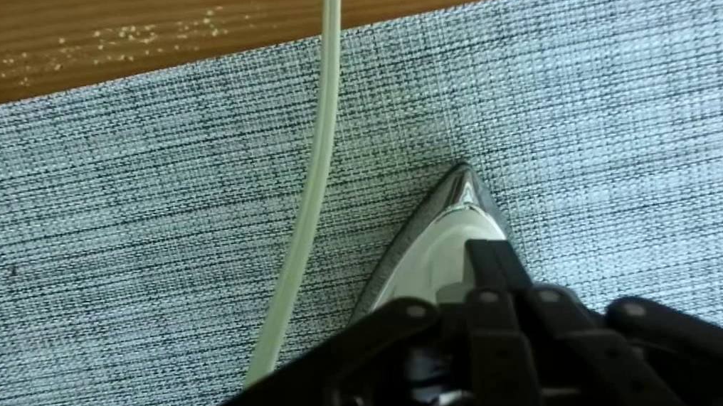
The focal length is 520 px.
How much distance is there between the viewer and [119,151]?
0.25m

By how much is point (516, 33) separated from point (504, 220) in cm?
8.4

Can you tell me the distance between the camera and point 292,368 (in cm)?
10.1

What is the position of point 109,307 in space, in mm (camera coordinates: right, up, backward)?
(-124, -52, -267)

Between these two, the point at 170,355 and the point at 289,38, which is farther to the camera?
the point at 170,355

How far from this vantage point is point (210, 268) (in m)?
0.26

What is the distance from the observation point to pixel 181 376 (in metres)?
0.27

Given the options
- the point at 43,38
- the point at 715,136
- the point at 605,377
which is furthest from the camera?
the point at 43,38

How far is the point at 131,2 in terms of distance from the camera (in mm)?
241

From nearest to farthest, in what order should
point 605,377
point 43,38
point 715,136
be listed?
point 605,377, point 715,136, point 43,38

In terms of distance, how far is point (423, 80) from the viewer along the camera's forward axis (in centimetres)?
23.5

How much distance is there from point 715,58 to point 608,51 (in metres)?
0.05

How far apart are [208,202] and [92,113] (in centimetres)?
6.6

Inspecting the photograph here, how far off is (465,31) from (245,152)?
4.48 inches

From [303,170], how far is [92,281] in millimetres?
119

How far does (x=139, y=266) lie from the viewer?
26.2 cm

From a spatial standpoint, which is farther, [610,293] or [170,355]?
[170,355]

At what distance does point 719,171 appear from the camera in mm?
230

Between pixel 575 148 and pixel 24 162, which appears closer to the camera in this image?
pixel 575 148

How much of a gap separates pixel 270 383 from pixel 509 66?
183 mm

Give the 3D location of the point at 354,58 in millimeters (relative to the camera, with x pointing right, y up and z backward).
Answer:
(-3, 65, -236)

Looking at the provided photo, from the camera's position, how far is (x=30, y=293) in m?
0.27

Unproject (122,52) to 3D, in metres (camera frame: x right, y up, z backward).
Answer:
(-0.108, 0.068, -0.246)
